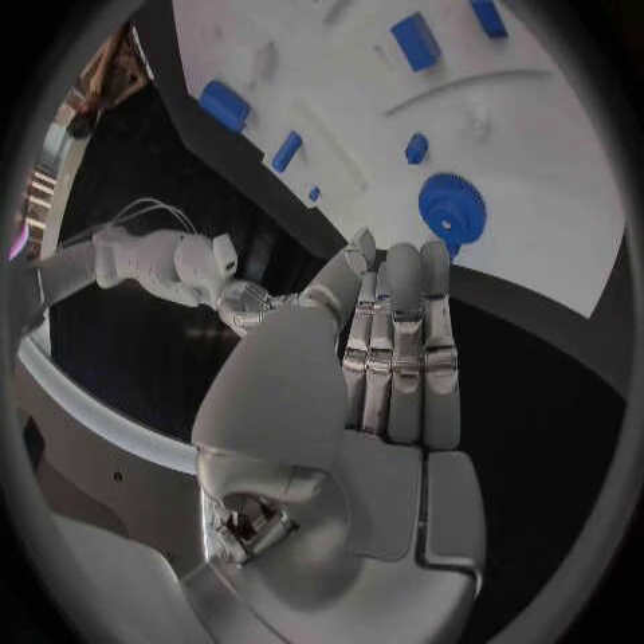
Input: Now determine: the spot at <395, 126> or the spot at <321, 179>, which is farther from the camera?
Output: spot at <321, 179>
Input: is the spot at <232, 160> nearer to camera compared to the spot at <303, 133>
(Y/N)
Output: N
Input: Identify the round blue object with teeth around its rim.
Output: It is a gear.
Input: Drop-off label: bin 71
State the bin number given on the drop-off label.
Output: Bin 71
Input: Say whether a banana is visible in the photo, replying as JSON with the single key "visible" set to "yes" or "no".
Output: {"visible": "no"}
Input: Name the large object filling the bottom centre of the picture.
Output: It is a grey robotic hand.
